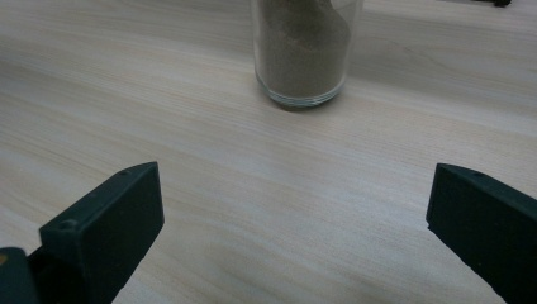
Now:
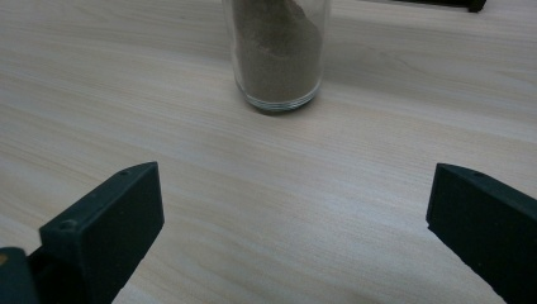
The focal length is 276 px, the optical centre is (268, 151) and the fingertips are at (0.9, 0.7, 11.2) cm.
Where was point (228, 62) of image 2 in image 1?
[249, 55]
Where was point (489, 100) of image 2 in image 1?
[521, 99]
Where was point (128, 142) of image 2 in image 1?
[142, 137]
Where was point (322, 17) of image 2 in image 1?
[352, 9]
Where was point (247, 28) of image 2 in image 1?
[274, 17]
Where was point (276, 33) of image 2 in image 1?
[305, 24]
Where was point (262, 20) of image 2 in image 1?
[289, 10]
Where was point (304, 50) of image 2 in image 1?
[333, 43]
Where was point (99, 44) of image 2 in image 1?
[109, 34]
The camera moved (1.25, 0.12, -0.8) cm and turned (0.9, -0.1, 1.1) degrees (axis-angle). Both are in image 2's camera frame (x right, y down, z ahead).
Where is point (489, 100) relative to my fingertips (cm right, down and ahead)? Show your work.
Same point in image 1: (521, 99)
Lens distortion: small
Corrected for the turn = (521, 99) rotated by (-0.9, 0.1, -1.1) degrees = (520, 99)
Parallax in x = 520 − 489 = 31 px
Pixels from centre = 520 − 268 = 252 px
Depth = (focal length × move right − pixels from centre × move ahead) / parallax = (276 × 1.25 − 252 × (-0.8)) / 31 = (345 − (-201.6)) / 31 = 546.6 / 31 = 17.6 cm
Right of the camera ≈ 14.3 cm
Down from the camera ≈ -3.3 cm
From the fingertips = (right, down, depth) − fingertips = (14.3, -3.3, 17.6) − (0.9, 0.7, 11.2) = (13.4, -4.0, 6.4) cm
Between the fingers? no
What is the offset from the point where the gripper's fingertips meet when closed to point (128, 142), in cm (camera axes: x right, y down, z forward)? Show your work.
Same point in image 1: (142, 137)
Lens distortion: small
Corrected for the turn = (142, 137) rotated by (-0.9, 0.1, -1.1) degrees = (142, 144)
Parallax in x = 142 − 128 = 14 px
Pixels from centre = 142 − 268 = -126 px
Depth = (focal length × move right − pixels from centre × move ahead) / parallax = (276 × 1.25 − (-126) × (-0.8)) / 14 = (345 − 100.8) / 14 = 244.2 / 14 = 17.4 cm
Right of the camera = (x − centre x) × depth / focal length = (128 − 268) × 17.4 / 276 = -8.8 cm
Down from the camera = (y − centre y) × depth / focal length = (142 − 151) × 17.4 / 276 = -0.6 cm
From the fingertips = (right, down, depth) − fingertips = (-8.8, -0.6, 17.4) − (0.9, 0.7, 11.2) = (-9.7, -1.3, 6.2) cm
Between the fingers? no
